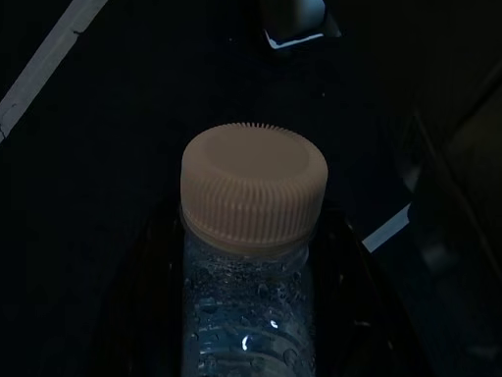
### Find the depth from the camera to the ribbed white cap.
7 centimetres.

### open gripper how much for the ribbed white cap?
3 centimetres.

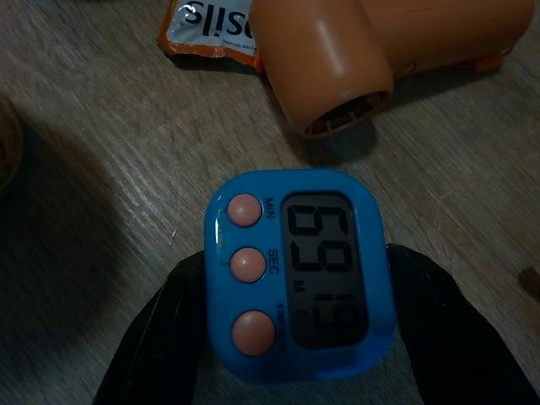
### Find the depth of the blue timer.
9 centimetres.

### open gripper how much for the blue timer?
5 centimetres.

